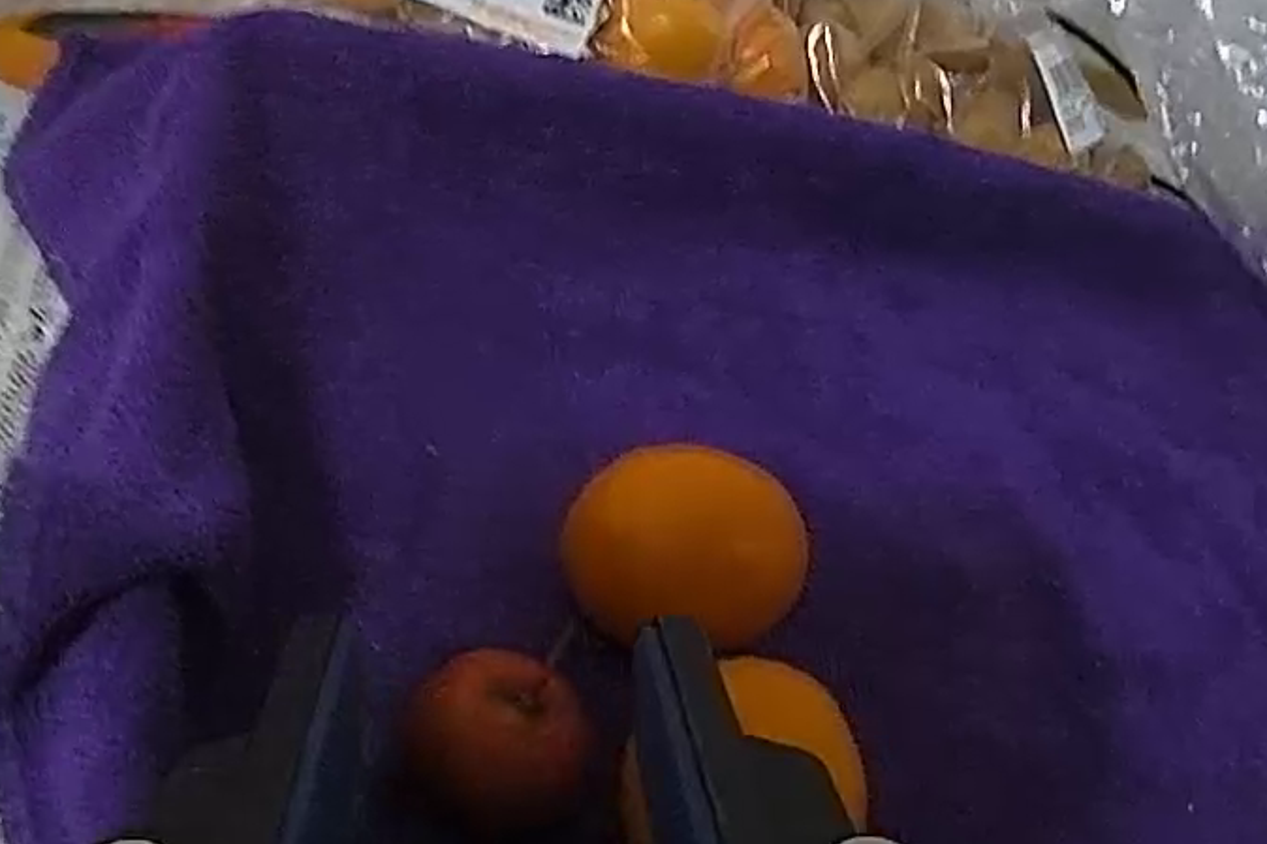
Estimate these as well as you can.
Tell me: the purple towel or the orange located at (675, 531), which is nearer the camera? the orange
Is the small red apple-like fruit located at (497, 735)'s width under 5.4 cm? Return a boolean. true
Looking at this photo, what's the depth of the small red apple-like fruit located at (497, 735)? roughly 13.7 cm
